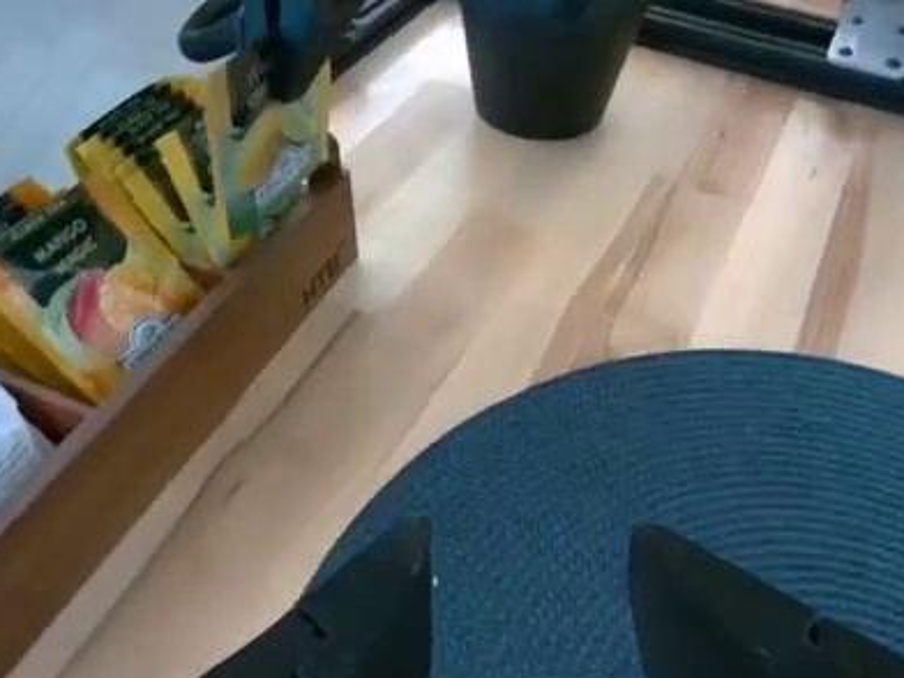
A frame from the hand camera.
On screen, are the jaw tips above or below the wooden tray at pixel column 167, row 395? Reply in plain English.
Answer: In the picture, the jaw tips are below the wooden tray at pixel column 167, row 395.
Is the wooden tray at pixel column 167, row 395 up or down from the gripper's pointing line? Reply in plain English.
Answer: For pointing at the wooden tray at pixel column 167, row 395, the required vertical shift in the gripper's own frame is down.
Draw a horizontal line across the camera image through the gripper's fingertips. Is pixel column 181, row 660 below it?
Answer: Yes.
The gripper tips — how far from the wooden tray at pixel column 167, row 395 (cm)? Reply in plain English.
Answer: The wooden tray at pixel column 167, row 395 is located 20.0 cm from the end effector's fingertips.
